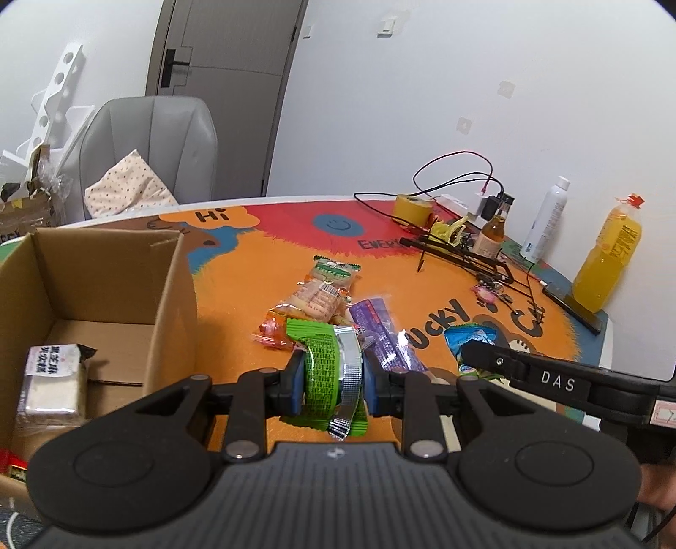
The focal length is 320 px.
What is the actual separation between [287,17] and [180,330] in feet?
6.89

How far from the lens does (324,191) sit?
5.170 ft

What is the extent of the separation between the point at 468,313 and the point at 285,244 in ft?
0.93

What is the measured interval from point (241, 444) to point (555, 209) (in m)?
0.81

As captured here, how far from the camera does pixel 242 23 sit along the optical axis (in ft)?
4.33

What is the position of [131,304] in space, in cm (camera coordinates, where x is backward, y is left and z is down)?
(-24.0, 18.2, 1.9)

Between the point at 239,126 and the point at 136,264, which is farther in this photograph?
the point at 239,126

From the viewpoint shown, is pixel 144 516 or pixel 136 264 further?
pixel 136 264

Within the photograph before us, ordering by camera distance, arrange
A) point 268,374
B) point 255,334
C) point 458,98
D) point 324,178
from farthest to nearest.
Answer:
point 324,178
point 458,98
point 255,334
point 268,374

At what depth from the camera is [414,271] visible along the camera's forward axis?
1.575ft

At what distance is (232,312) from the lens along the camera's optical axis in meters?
0.32

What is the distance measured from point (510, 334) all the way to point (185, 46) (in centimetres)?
195.9

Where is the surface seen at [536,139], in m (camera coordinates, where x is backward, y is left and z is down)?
(-0.700, -0.583, -0.412)

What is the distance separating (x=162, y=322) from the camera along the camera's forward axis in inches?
5.83

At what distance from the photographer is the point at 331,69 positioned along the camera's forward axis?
1.36 m

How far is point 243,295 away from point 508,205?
50.8 cm

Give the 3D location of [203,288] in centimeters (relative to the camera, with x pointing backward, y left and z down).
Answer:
(-33.3, 14.8, 0.7)

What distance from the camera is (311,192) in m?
1.67

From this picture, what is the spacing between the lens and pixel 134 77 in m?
1.18

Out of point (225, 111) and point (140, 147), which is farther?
point (225, 111)

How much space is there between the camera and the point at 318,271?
37.6 centimetres

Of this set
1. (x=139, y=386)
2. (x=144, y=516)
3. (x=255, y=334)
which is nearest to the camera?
(x=144, y=516)

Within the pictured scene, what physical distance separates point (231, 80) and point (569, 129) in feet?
5.78
